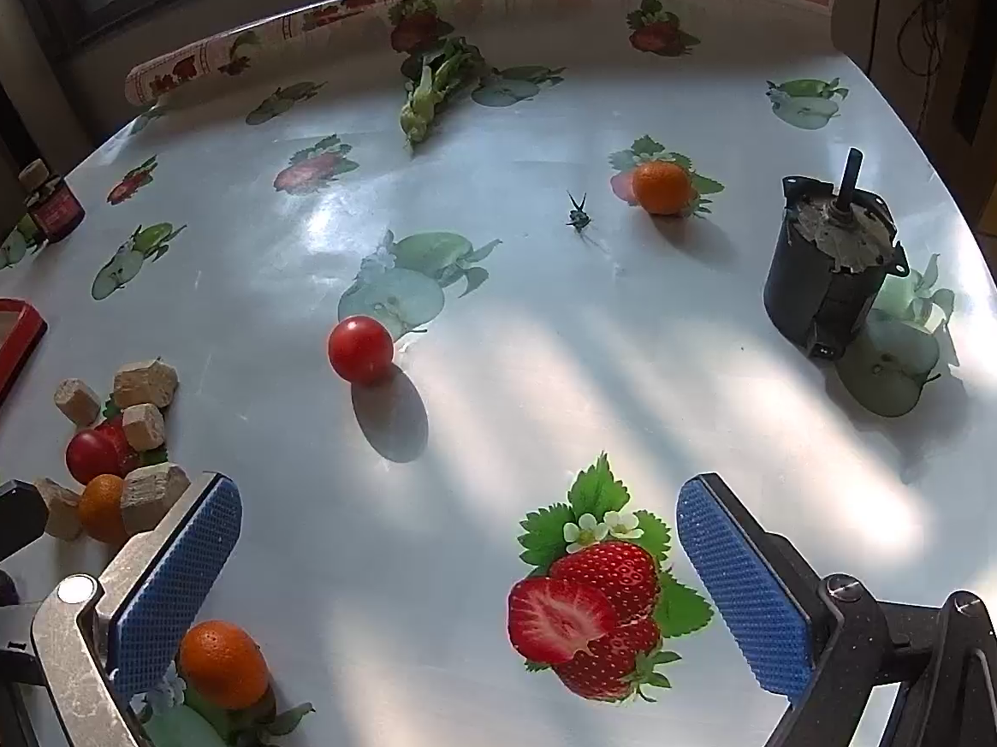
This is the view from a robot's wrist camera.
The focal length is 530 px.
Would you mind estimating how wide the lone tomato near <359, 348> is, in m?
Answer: Around 0.032 m
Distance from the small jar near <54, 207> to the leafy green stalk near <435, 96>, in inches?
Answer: Around 16.8 in
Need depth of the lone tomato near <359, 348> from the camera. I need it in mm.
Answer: Around 241 mm
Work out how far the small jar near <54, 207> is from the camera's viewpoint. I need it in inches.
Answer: Around 17.4 in
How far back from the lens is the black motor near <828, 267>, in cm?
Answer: Around 18.1 cm
